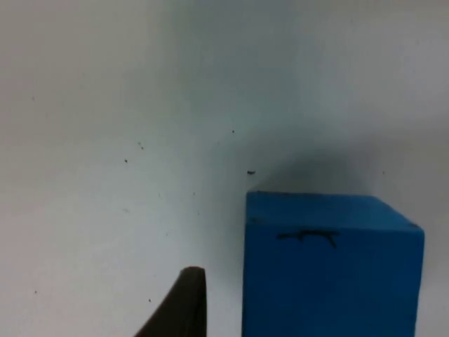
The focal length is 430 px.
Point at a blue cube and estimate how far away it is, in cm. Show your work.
Pixel: (333, 263)
Endpoints: (244, 263), (421, 269)
Size in pixels = sqrt((421 - 244)**2 + (269 - 263)**2) = 177 px
True size ~ 5.0 cm
Depth = focal length * true size / size in pixels = 430 * 5.0 / 177 = 12.1 cm
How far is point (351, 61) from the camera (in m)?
0.16
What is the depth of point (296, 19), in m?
0.16
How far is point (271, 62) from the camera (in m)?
0.16
